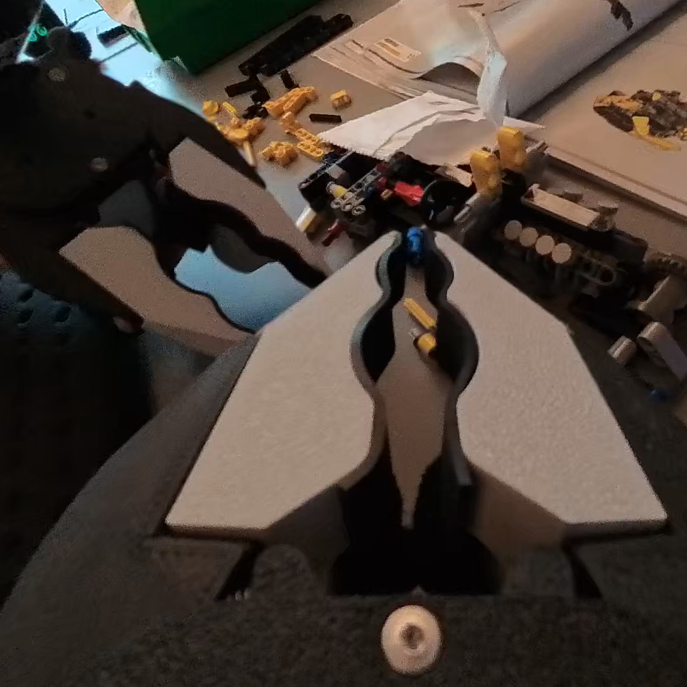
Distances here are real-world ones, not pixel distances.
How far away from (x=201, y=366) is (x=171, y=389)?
1.8cm

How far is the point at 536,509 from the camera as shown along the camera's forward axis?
6.5 centimetres

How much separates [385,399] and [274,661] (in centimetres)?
16.6

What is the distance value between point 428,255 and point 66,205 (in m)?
0.157

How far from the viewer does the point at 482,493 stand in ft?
0.226

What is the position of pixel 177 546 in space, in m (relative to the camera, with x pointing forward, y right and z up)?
(0.069, -0.019, -0.024)

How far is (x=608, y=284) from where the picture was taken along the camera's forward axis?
0.553 feet

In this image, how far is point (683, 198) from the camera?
0.205 metres

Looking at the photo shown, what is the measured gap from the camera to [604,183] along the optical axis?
0.229 metres

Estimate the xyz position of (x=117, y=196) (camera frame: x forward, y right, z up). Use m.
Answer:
(0.229, -0.094, 0.065)

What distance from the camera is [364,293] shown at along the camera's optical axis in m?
0.106

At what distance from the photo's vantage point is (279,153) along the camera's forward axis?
1.190ft

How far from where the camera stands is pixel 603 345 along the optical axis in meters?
0.180

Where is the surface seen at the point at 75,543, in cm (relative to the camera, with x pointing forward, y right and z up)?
(7.1, -3.1, -2.4)

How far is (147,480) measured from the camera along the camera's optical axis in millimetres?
77
